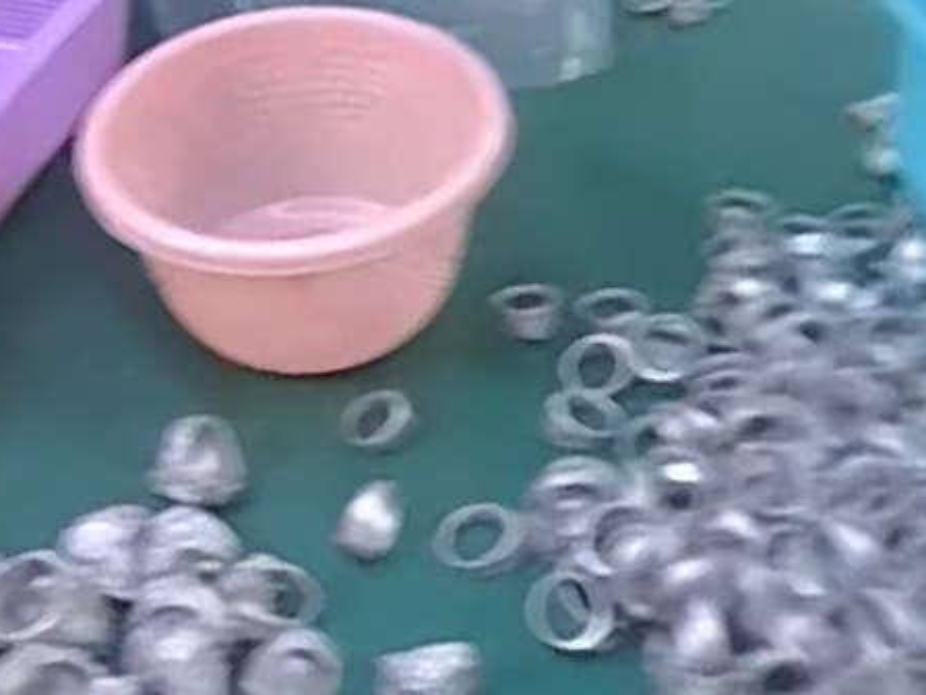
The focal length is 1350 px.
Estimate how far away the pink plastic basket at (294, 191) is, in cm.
50.7
